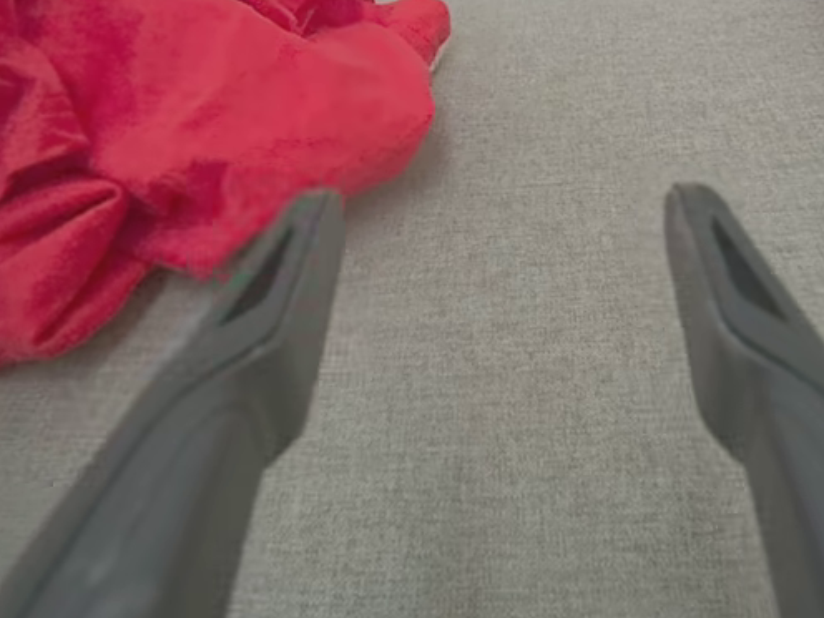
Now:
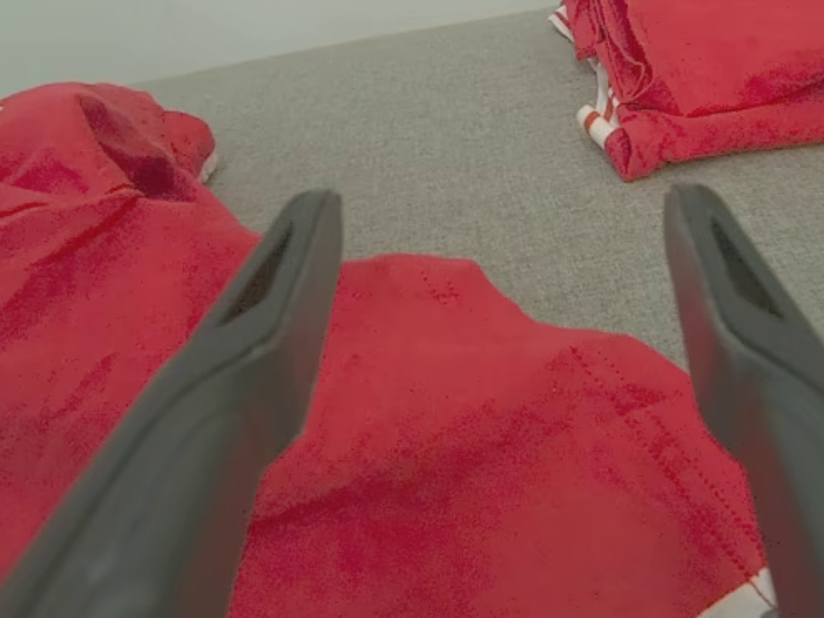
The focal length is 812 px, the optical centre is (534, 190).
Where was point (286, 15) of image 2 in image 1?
out of view
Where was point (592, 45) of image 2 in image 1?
out of view
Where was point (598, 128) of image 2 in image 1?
out of view
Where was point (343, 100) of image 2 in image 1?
out of view
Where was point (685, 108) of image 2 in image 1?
out of view
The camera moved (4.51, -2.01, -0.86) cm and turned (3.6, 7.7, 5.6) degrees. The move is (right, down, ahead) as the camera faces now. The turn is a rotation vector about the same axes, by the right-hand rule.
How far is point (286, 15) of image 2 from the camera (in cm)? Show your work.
Same point in image 1: out of view, so can't triangulate
Estimated depth ≈ 60.9 cm
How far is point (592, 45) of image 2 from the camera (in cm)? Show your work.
Same point in image 1: out of view, so can't triangulate
Estimated depth ≈ 36.3 cm
